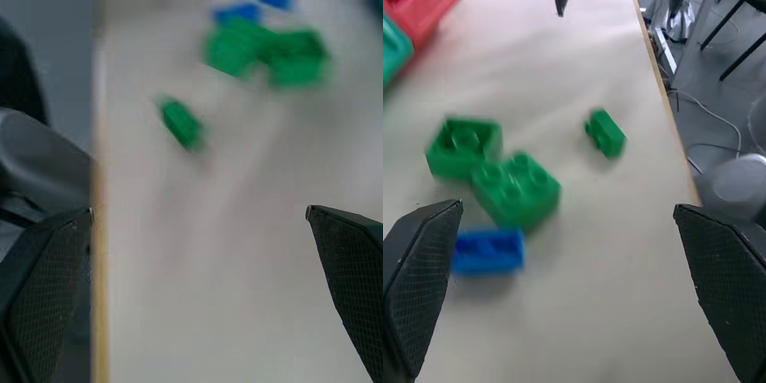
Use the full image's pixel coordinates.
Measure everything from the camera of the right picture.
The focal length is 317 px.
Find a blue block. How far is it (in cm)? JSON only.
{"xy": [488, 251], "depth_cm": 13.6}
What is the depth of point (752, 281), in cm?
6.6
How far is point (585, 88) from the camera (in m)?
0.239
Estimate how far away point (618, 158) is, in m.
0.185
